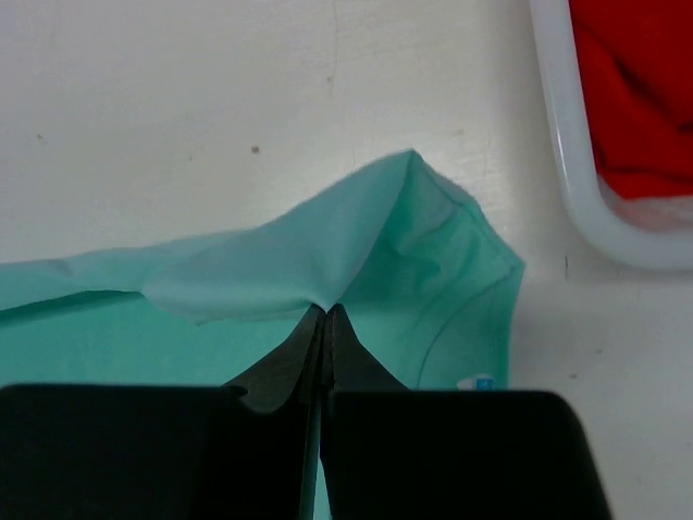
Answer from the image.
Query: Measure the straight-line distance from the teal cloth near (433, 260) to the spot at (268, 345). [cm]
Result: 13.7 centimeters
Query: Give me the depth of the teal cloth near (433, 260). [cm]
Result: 28.1 centimeters
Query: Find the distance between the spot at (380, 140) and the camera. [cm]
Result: 29.3 centimeters
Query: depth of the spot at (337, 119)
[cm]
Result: 29.9 centimeters
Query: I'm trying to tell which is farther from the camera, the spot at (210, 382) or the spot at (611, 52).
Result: the spot at (210, 382)
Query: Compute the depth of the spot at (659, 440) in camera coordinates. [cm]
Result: 25.6 centimeters
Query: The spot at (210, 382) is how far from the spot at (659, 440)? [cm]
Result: 31.0 centimeters
